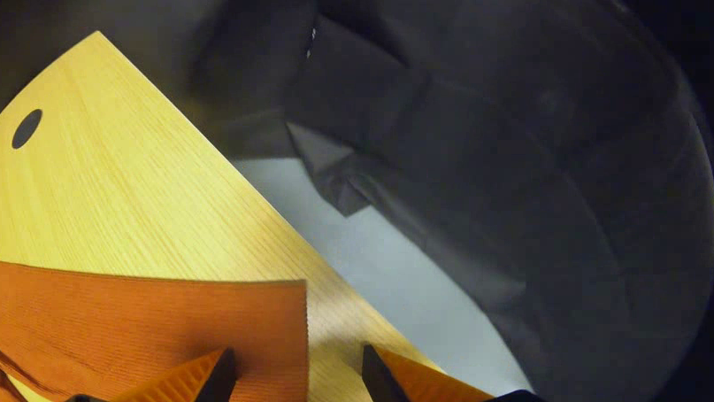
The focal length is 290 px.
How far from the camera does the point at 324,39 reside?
1.577ft

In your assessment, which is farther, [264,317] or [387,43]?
[387,43]

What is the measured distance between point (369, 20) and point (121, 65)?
1.371ft

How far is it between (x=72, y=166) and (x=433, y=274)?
3.246 ft

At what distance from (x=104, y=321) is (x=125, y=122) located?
14.1 centimetres

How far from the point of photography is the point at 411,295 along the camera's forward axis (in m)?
0.917

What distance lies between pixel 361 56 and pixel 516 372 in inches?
55.53

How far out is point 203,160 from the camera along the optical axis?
0.128 meters

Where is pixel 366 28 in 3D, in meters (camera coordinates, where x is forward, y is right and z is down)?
(0.433, 0.037, -0.357)

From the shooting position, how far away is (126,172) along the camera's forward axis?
0.121 m

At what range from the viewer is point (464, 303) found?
92.4 centimetres

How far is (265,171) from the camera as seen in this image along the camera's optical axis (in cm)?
94.5

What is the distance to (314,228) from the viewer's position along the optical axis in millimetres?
932

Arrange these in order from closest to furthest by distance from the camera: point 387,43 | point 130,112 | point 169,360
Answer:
point 169,360 < point 130,112 < point 387,43

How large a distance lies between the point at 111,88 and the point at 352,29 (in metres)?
0.443

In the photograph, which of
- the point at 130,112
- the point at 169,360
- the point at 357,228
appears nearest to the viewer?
the point at 169,360

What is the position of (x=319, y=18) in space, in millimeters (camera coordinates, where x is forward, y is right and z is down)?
(436, -47, -400)

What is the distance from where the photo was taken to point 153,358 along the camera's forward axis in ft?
0.306

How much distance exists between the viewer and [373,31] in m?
0.433

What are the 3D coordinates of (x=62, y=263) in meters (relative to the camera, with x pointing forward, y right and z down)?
(0.096, -0.175, 0.039)

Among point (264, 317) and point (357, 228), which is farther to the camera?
point (357, 228)

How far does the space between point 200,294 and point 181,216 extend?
4.4cm

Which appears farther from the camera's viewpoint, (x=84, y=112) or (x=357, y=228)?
(x=357, y=228)
